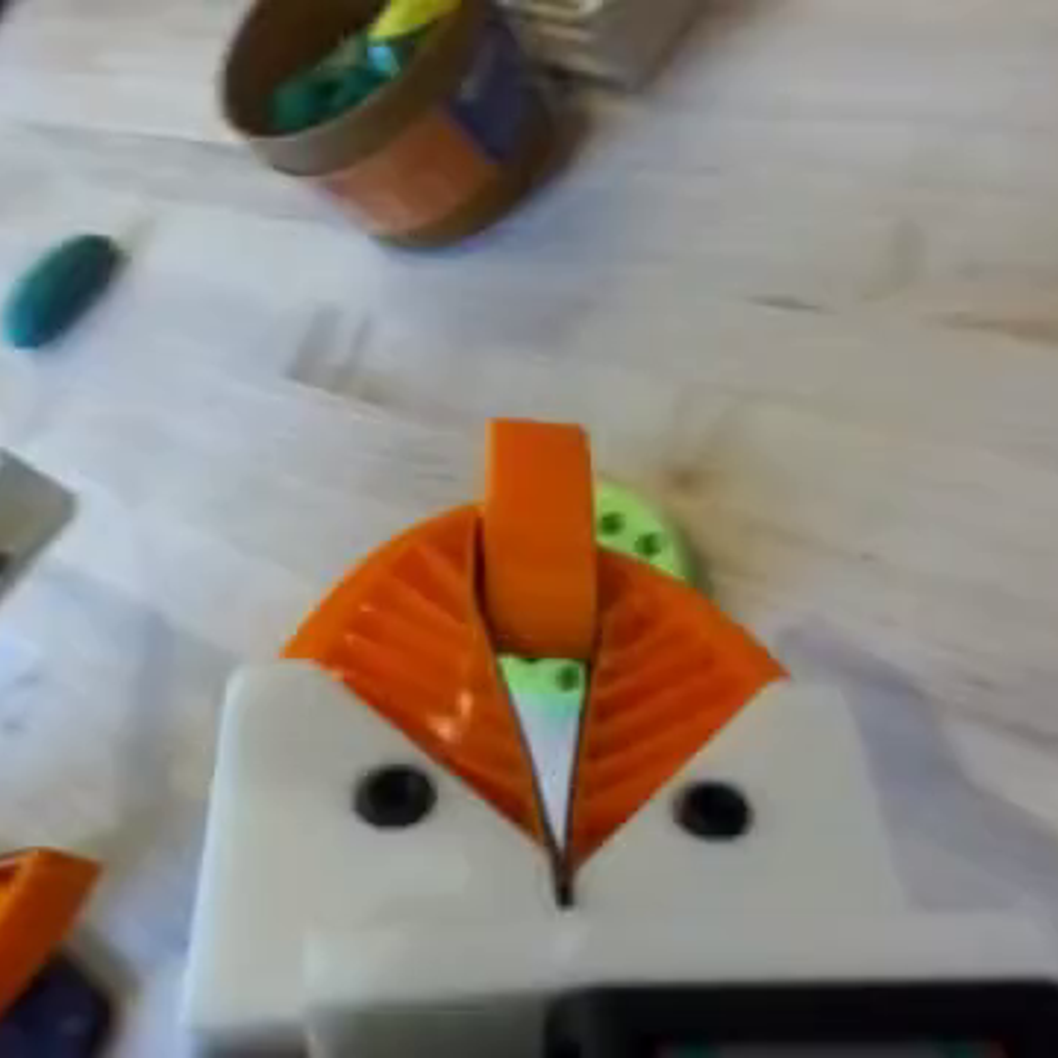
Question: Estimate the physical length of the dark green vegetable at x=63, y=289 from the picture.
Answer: 8.9 cm

